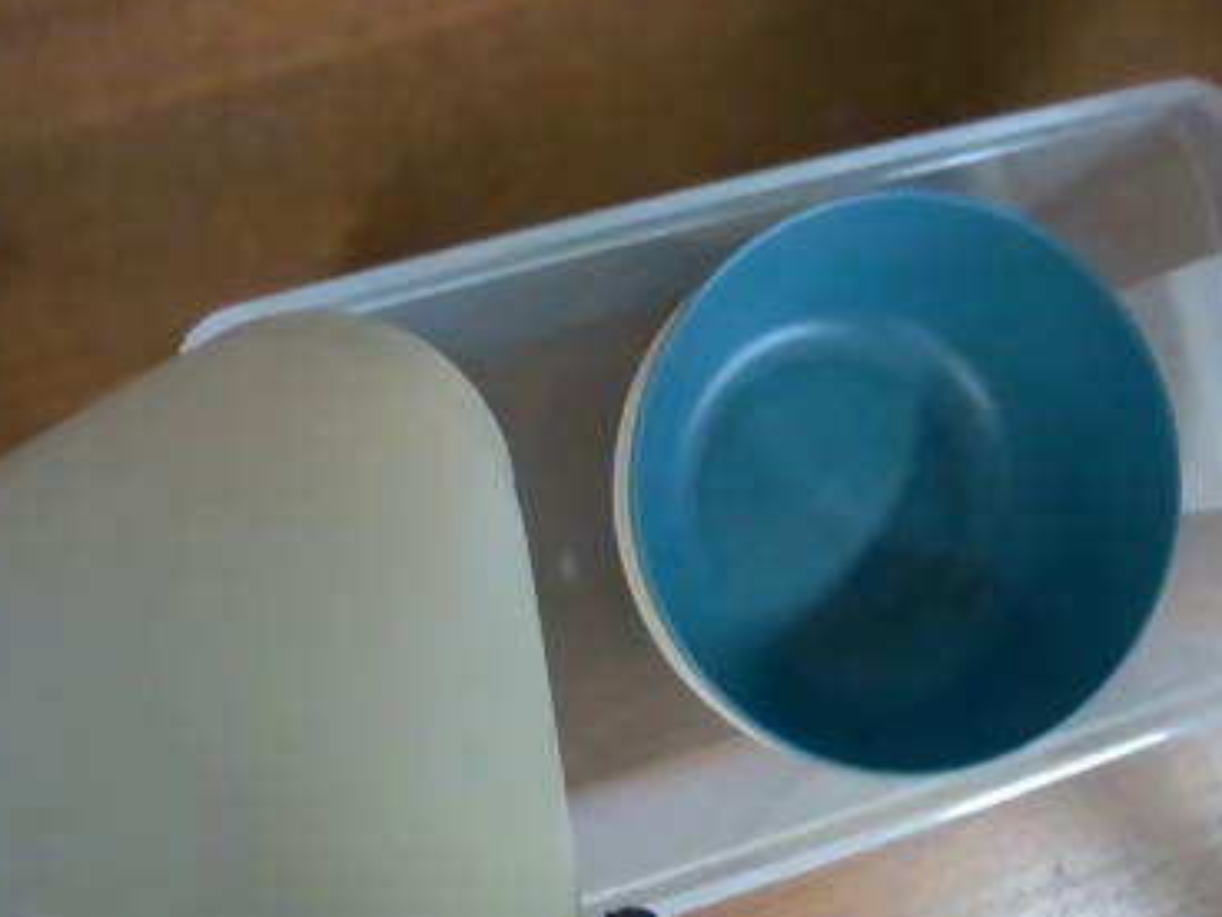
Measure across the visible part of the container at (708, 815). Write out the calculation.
Real span ≈ 18.7 cm
Opposite edges: (707, 186), (878, 846)
Span in the image = sqrt((878 - 707)^2 + (846 - 186)^2) = 682 px
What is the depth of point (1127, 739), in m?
0.311
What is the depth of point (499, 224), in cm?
38.0
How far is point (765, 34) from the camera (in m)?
0.394
